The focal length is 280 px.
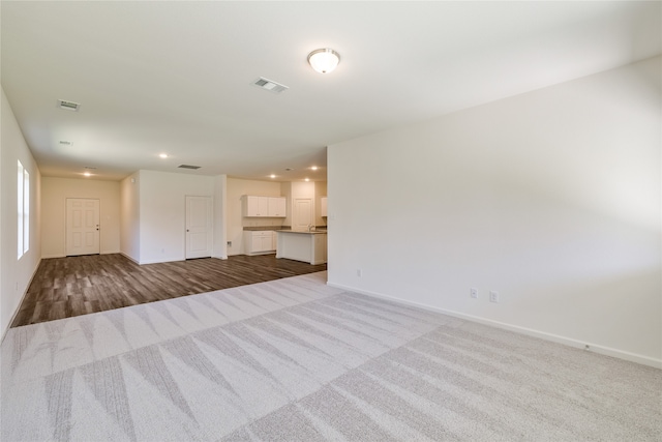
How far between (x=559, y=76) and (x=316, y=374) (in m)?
3.51

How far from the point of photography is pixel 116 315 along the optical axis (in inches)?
141

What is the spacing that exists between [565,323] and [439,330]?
1.20m

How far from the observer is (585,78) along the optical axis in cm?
266

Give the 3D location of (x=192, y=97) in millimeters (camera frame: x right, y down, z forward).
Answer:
(-1511, -1347, 3035)

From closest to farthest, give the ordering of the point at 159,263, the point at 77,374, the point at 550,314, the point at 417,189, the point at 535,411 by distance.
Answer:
the point at 535,411
the point at 77,374
the point at 550,314
the point at 417,189
the point at 159,263

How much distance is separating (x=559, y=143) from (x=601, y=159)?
0.37 metres

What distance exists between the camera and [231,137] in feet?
14.9

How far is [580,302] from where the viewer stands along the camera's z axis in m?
2.71

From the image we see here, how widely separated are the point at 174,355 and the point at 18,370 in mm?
1181

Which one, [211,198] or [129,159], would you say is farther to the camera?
[211,198]

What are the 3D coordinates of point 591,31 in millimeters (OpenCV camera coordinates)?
(1895, -1379, 2020)

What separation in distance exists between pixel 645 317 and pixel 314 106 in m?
3.75

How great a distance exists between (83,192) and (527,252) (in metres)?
12.0

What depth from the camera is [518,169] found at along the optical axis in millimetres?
3053

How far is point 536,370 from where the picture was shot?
2.33 m

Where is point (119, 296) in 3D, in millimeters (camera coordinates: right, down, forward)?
(-3400, 1214, 4457)

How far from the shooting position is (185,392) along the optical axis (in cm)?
200

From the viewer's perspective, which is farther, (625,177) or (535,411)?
(625,177)

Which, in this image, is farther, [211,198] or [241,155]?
[211,198]

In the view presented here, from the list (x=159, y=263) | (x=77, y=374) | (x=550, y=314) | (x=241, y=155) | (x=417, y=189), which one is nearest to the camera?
(x=77, y=374)

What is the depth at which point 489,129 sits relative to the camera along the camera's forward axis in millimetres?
3250

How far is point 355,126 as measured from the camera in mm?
4055
